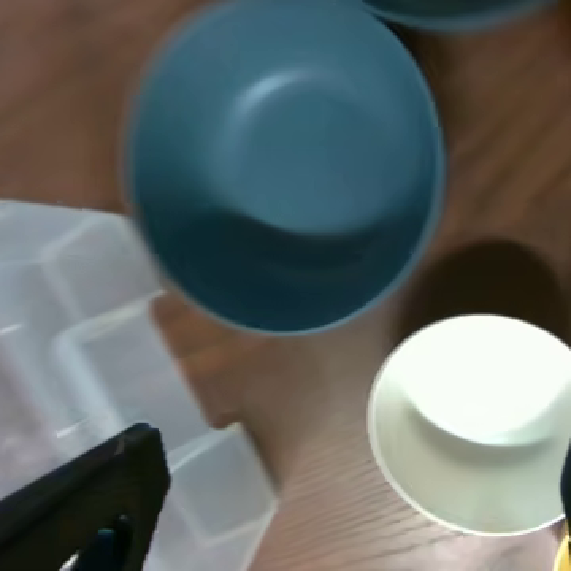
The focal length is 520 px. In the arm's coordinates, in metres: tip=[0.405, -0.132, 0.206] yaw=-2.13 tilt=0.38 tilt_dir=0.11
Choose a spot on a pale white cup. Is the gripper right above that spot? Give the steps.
Pale white cup: pixel (486, 394)
Spot straight below the gripper: (447, 295)
Gap right in the picture ~ 0.024 m
Gap up in the picture ~ -0.057 m
Picture right, in the arm's axes = (cos(yaw), sin(yaw)) = (cos(-2.13), sin(-2.13)) = (-0.531, -0.848)
Picture up, in the arm's axes = (-sin(yaw), cos(yaw)) = (0.848, -0.531)
Move = gap right * picture right + gap up * picture up = 0.024 * (-0.531, -0.848) + (-0.057) * (0.848, -0.531) = (-0.061, 0.010) m
Goal = tip + move = (0.405, -0.132) + (-0.061, 0.010) = (0.344, -0.122) m
Length of the move = sqrt((-0.061)**2 + 0.010**2) = 0.062 m
Lined up (within 0.02 m)? 0.062 >= 0.02, so no
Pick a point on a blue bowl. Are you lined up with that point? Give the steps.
Blue bowl: pixel (286, 160)
Spot straight below the gripper: (447, 295)
Gap right in the picture ~ -0.100 m
Gap up in the picture ~ 0.078 m
Picture right, in the arm's axes = (cos(yaw), sin(yaw)) = (cos(-2.13), sin(-2.13)) = (-0.531, -0.848)
Picture up, in the arm's axes = (-sin(yaw), cos(yaw)) = (0.848, -0.531)
Move = gap right * picture right + gap up * picture up = -0.100 * (-0.531, -0.848) + 0.078 * (0.848, -0.531) = (0.119, 0.043) m
Goal = tip + move = (0.405, -0.132) + (0.119, 0.043) = (0.524, -0.089) m
Length of the move = sqrt(0.119**2 + 0.043**2) = 0.127 m
Lined up (within 0.02 m)? 0.127 >= 0.02, so no
